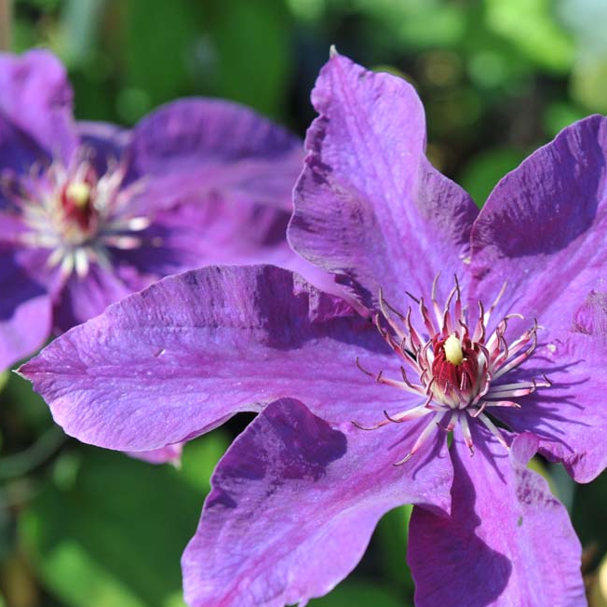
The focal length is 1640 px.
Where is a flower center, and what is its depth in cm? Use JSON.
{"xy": [455, 363], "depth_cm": 26.0}
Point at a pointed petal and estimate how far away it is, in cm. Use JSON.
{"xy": [210, 357], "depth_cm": 25.3}
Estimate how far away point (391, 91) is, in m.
0.268
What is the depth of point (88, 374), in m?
0.247
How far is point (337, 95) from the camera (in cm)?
26.8
